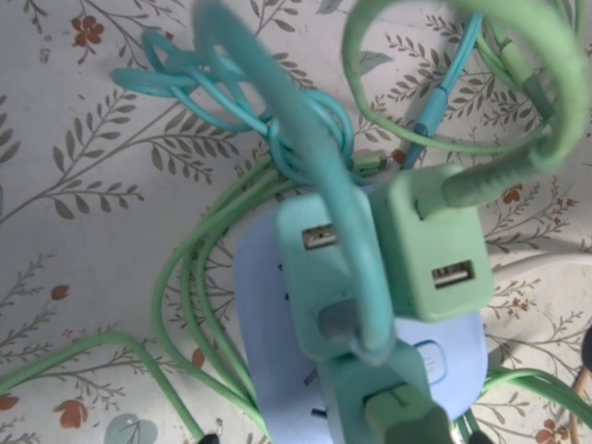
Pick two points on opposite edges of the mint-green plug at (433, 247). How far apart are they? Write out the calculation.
Real span: about 3.9 cm
Edges: (416, 170), (449, 318)
Span in pixels = sqrt((449 - 416)^2 + (318 - 170)^2) = 152 px
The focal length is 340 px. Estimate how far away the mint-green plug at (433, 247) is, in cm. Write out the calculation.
Distance from the camera = focal length * real span / span in pixels = 340 * 3.9 / 152 = 8.7 cm
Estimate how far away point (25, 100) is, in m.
0.143
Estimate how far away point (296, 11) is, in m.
0.168
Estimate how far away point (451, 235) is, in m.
0.093
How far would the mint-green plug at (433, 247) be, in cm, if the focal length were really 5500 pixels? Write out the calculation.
Distance from the camera = focal length * real span / span in pixels = 5500 * 3.9 / 152 = 141.1 cm
